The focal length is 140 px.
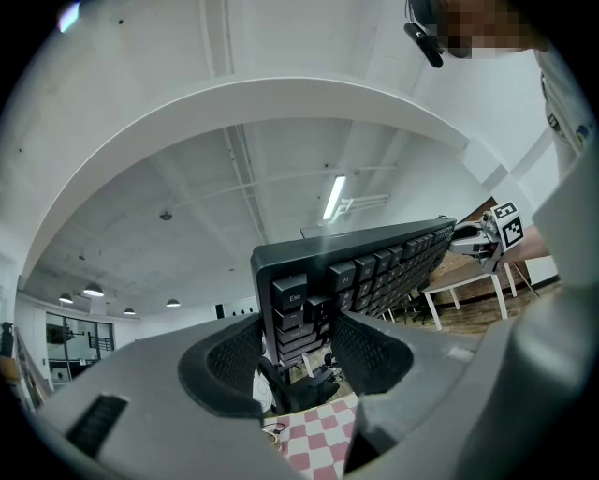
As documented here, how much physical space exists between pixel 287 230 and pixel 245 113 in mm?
3762

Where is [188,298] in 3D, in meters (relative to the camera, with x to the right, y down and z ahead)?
(-4.950, 2.563, 5.223)

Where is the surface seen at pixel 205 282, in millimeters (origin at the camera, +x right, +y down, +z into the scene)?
(-3753, 1652, 5029)

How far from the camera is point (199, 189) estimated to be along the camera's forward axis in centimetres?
221.5

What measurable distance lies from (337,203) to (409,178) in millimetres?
1696

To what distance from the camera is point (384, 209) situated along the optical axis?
341.3 cm

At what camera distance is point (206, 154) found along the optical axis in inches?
68.39

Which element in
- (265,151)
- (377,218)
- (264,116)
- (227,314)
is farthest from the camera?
(227,314)

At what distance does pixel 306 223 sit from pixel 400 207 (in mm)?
2578

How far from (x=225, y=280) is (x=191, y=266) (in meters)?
1.617

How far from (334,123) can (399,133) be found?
4.670 ft

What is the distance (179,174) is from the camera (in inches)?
71.24

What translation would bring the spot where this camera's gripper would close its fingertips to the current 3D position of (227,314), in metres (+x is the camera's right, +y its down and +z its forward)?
(-3.731, 3.780, 6.461)

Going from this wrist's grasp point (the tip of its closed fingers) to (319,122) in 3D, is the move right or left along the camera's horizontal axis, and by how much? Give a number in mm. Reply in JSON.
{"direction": "right", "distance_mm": 310}

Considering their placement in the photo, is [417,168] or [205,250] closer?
[417,168]

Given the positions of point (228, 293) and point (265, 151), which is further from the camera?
point (228, 293)

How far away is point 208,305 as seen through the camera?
6119 mm

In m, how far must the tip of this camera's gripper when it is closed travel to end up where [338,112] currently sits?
1.060

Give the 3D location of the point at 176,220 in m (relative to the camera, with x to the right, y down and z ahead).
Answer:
(-2.683, -0.457, 2.550)

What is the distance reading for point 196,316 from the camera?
5.441 m

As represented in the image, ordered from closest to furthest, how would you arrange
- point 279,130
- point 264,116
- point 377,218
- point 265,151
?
point 264,116, point 279,130, point 265,151, point 377,218

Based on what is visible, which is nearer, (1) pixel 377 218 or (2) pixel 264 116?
(2) pixel 264 116

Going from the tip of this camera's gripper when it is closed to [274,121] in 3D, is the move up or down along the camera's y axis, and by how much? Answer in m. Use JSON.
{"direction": "up", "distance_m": 1.752}

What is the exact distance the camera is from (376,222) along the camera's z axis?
12.451ft

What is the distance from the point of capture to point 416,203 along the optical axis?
2.463 meters

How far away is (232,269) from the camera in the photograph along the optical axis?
5.000m

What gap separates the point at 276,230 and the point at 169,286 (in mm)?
4848
